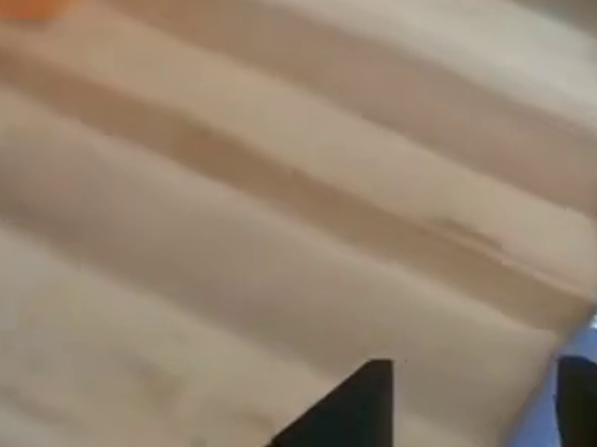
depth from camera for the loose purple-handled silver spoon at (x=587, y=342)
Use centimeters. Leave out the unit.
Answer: 20.5
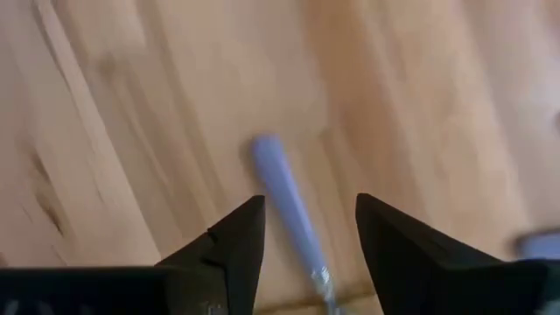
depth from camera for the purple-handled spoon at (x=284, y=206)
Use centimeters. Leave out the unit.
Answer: 17.0
